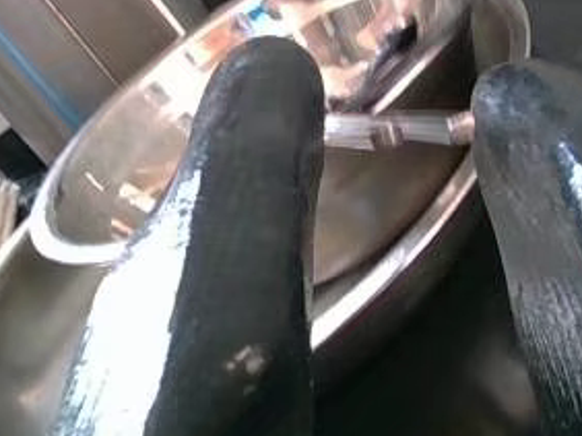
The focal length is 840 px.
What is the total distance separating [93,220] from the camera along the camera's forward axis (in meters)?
0.266

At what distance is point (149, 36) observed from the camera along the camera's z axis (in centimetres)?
38.4

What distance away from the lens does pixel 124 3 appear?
1.235ft

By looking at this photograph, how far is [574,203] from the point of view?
0.222 feet

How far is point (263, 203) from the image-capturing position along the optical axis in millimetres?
68

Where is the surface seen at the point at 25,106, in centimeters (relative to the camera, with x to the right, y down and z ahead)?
(-12.1, -5.2, 38.6)

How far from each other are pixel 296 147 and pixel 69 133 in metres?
0.331

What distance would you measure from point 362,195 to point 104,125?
0.429ft

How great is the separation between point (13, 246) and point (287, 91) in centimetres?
22.8

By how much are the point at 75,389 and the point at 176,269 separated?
12mm

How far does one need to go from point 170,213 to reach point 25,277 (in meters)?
0.229

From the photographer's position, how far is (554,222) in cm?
7.0

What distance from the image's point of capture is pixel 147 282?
0.064 m

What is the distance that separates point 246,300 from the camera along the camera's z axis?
0.203ft

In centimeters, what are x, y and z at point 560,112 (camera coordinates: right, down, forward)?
(2.6, -1.0, 7.7)

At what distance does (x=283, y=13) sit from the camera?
0.271 m

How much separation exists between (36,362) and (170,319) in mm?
214

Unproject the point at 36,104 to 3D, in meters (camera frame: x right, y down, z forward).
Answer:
(-0.116, -0.052, 0.384)
